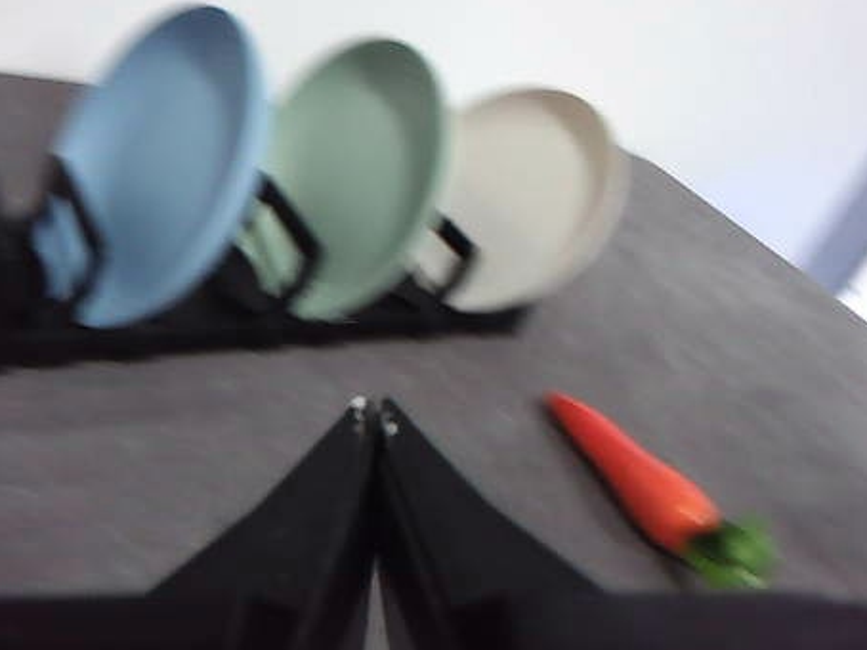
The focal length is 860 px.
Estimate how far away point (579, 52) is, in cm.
113.3
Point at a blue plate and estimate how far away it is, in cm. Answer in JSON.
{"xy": [161, 146], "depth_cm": 53.6}
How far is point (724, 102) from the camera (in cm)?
135.8
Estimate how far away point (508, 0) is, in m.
1.024
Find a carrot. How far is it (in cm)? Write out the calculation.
Position in the image: (661, 501)
Endpoints: (632, 520), (671, 466)
Span in the image = sqrt((671 - 632)**2 + (520 - 466)**2) = 67 px
Real span ~ 4.4 cm
Depth = focal length * real span / span in the image = 860 * 4.4 / 67 = 56.5 cm
